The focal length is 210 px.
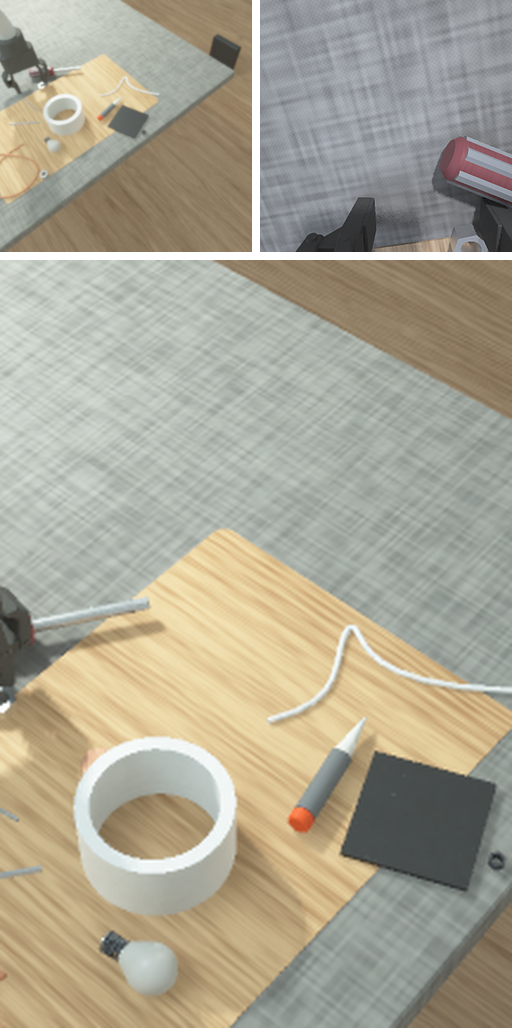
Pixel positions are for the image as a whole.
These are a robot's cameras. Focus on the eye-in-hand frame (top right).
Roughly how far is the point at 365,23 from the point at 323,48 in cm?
2.7

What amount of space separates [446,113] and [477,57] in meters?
0.035

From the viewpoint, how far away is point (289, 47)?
11.9 cm

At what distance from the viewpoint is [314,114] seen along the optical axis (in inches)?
4.95

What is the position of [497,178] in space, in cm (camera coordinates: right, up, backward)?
(5.4, -2.5, -9.4)

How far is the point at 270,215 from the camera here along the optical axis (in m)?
0.146

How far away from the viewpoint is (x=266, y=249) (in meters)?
0.153

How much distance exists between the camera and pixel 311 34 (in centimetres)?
11.6

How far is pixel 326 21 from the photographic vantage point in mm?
113

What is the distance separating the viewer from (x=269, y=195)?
0.142 metres

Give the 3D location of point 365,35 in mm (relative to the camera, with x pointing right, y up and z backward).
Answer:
(-11, 49, -112)

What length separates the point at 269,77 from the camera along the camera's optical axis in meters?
0.124
